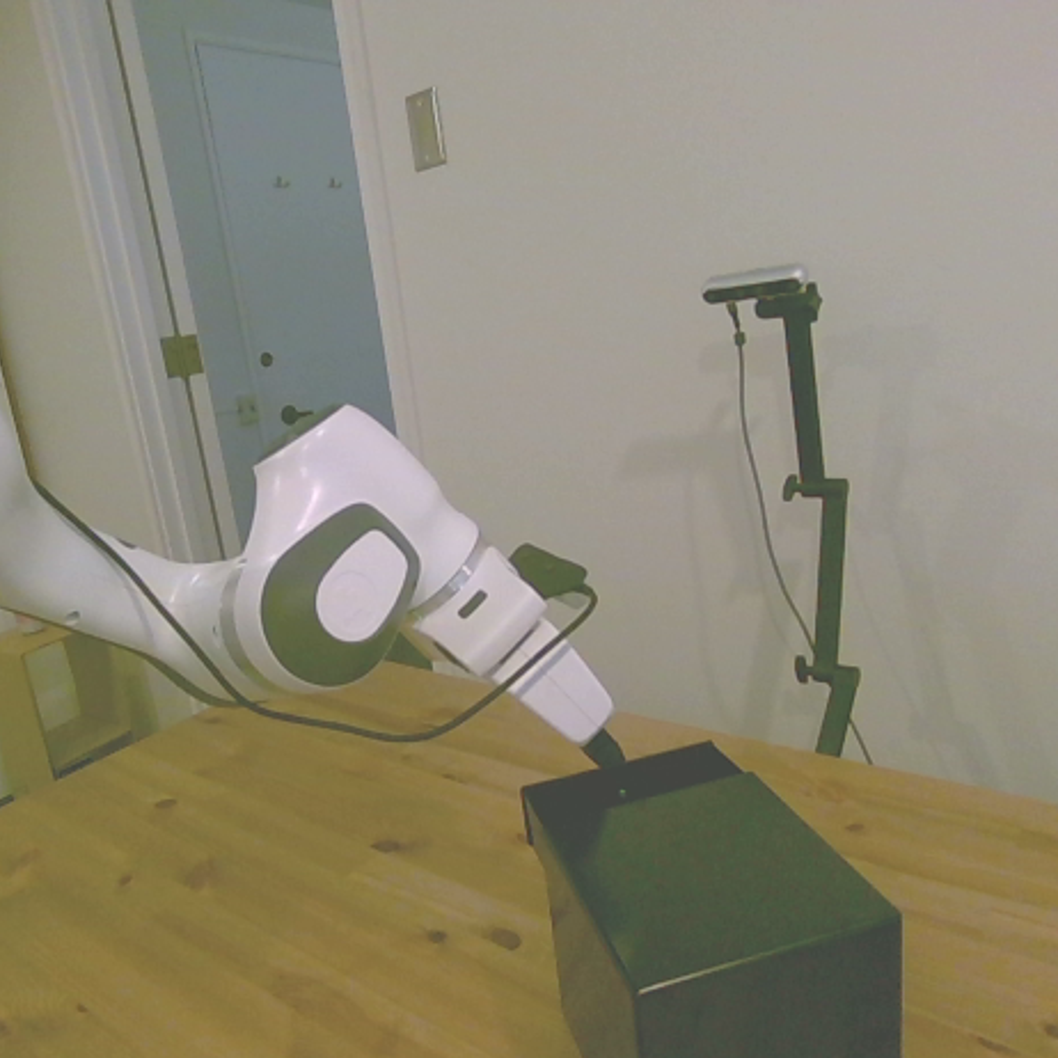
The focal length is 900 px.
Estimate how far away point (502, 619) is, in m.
0.543
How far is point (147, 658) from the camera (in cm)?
57.2
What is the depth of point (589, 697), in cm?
55.2
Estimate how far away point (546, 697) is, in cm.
54.4
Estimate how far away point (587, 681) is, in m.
0.550
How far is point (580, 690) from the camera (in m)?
0.549
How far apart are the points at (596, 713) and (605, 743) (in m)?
0.121
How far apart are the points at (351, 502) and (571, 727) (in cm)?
19.1
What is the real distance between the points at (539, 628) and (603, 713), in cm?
6.6
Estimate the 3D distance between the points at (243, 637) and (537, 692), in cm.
17.6
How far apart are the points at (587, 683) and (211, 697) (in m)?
0.241
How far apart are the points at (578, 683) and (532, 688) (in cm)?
2.9
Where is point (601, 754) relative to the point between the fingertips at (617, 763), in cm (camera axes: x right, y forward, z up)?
-1.5, -2.0, 1.1
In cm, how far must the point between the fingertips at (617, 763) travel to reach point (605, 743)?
3.2
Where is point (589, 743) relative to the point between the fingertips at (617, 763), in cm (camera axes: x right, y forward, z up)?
-2.5, -2.8, 2.2
